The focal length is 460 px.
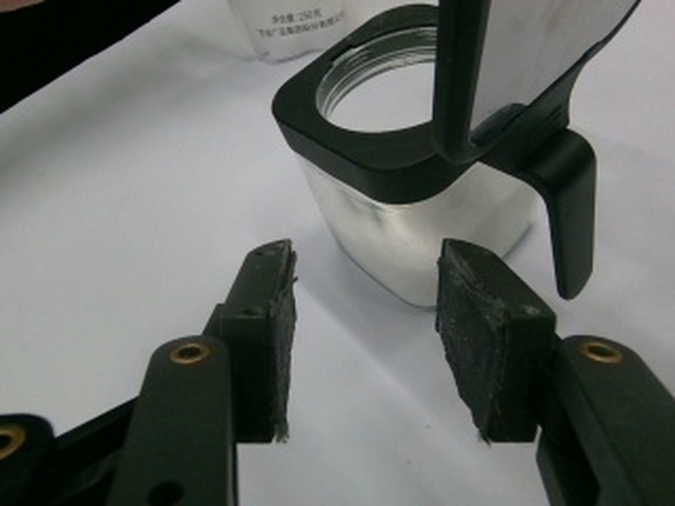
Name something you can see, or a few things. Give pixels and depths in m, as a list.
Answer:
- jar [412,180]: 0.125 m

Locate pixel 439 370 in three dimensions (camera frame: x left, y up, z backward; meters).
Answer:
(-0.038, -0.043, -0.170)

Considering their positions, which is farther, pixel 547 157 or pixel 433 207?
pixel 433 207

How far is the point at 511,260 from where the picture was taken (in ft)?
0.622

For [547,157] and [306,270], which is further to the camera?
[306,270]

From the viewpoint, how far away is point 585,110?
22.7 centimetres

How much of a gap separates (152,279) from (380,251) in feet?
0.448

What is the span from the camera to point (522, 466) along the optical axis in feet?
0.474

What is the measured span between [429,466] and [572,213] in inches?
3.62

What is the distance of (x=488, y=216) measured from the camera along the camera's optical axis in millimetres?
163

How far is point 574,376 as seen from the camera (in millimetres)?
64

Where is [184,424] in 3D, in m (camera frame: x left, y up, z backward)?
(0.019, -0.021, -0.057)

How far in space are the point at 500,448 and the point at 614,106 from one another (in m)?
0.175

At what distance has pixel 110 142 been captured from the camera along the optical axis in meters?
0.341

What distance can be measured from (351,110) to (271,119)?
142 mm

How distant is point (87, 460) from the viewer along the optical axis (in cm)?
6.2

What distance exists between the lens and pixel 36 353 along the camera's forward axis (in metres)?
0.233
